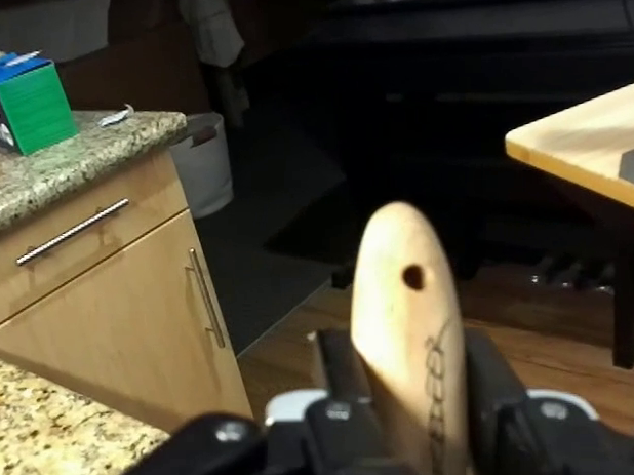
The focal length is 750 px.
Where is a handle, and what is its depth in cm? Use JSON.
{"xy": [46, 247], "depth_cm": 106.1}
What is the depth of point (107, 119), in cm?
123.9
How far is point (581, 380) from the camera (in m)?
1.72
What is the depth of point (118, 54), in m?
2.96
